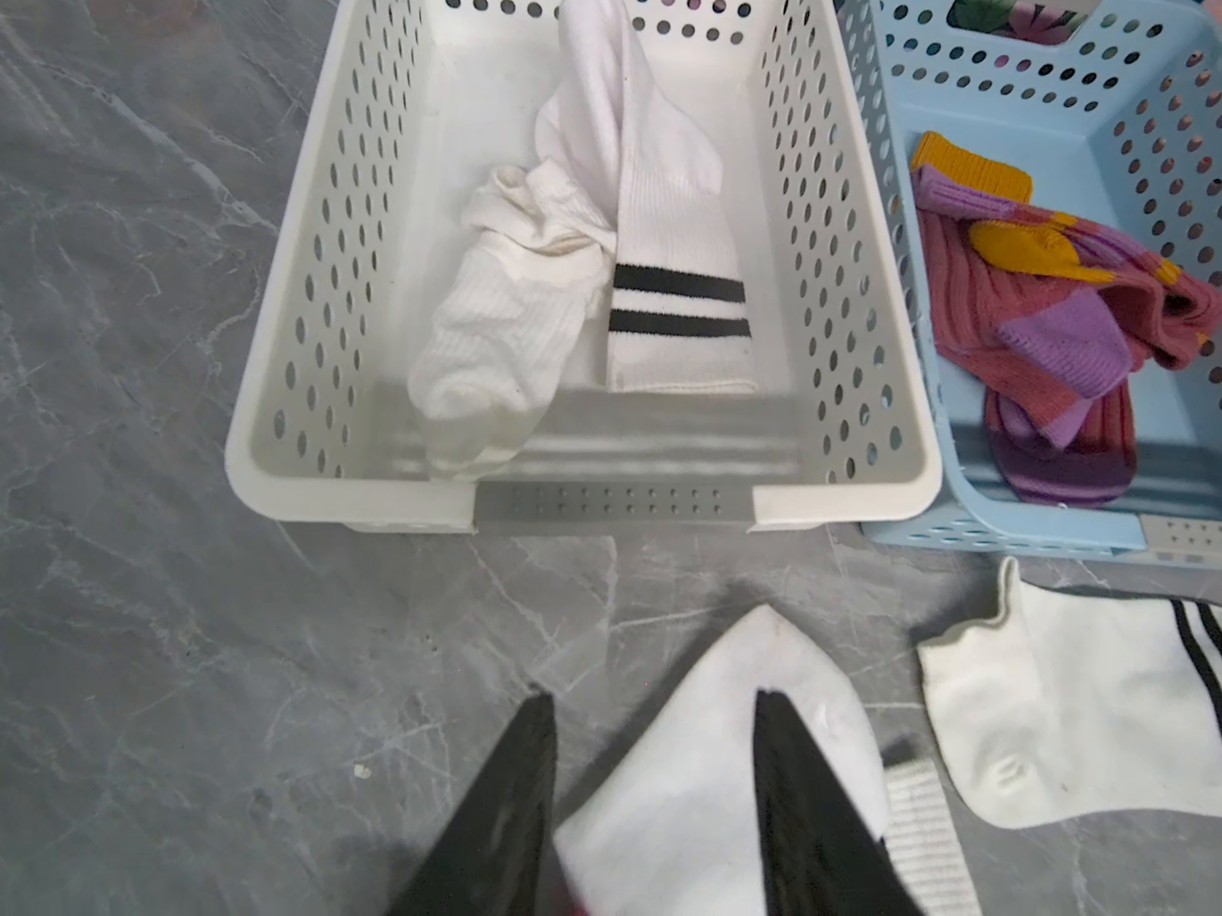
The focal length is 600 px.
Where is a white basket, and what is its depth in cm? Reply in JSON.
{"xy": [441, 74], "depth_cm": 32.8}
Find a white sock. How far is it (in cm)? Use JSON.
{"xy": [1095, 705], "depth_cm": 25.2}
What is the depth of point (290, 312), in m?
0.182
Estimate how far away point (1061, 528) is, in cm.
18.9
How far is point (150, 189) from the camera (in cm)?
27.8
